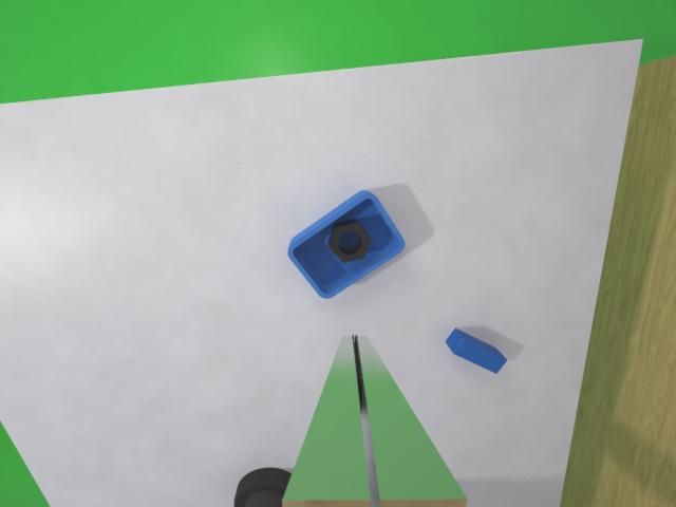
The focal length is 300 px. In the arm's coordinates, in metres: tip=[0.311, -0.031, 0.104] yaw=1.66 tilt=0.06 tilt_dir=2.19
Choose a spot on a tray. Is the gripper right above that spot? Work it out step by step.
Tray: at (326, 263)
Going straight down, the gripper lands at: (333, 245)
Error right in the picture ≈ -0.006 m
Error up in the picture ≈ -0.027 m
Picture right, in the arm's axes = (cos(yaw), sin(yaw)) = (cos(1.66), sin(1.66)) = (-0.089, 0.996)
Picture up, in the arm's axes = (-sin(yaw), cos(yaw)) = (-0.996, -0.089)
Move = error right × picture right + error up × picture up = -0.006 × (-0.089, 0.996) + (-0.027) × (-0.996, -0.089) = (0.027, -0.004) m
Target = tip + move = (0.311, -0.031) + (0.027, -0.004) = (0.338, -0.035) m
Length of the move = √(0.027² + (-0.004)²) = 0.027 m
Lined up (within 0.02 m)? 0.027 ≥ 0.02, so no
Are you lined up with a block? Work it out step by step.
Block: at (475, 351)
Going straight down, the gripper lands at: (333, 245)
Error right in the picture ≈ 0.167 m
Error up in the picture ≈ -0.128 m
Picture right, in the arm's axes = (cos(yaw), sin(yaw)) = (cos(1.66), sin(1.66)) = (-0.089, 0.996)
Picture up, in the arm's axes = (-sin(yaw), cos(yaw)) = (-0.996, -0.089)
Move = error right × picture right + error up × picture up = 0.167 × (-0.089, 0.996) + (-0.128) × (-0.996, -0.089) = (0.113, 0.178) m
Target = tip + move = (0.311, -0.031) + (0.113, 0.178) = (0.424, 0.147) m
Length of the move = √(0.113² + 0.178²) = 0.211 m
Lined up (within 0.02 m)? 0.211 ≥ 0.02, so no
